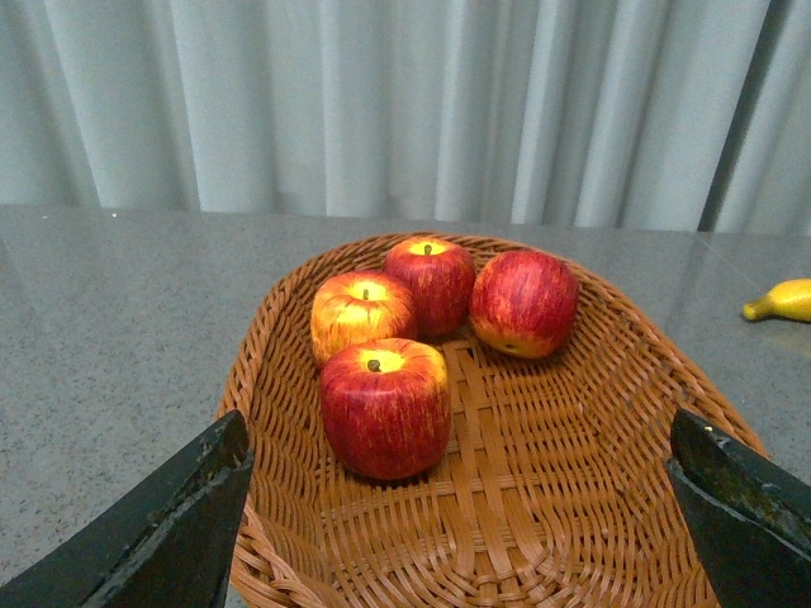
If the banana at (787, 300)'s image x-coordinate (increasing rightward) were mistakenly reported using the apple at (384, 386)'s, would the value be too large or too small? Too small
Counting objects from the left edge of the photo, would the banana at (787, 300) be counted before the apple at (384, 386)? No
Suppose a lens blur is added that grows stronger with distance from the camera. Which of the apple at (384, 386) or the banana at (787, 300) would be more blurred? The banana
Is the pixel column number of the wicker basket at (548, 507) higher than that of the image's centre column? Yes
Would the apple at (384, 386) need a longer hook than the banana at (787, 300) to pull it in to the camera? No
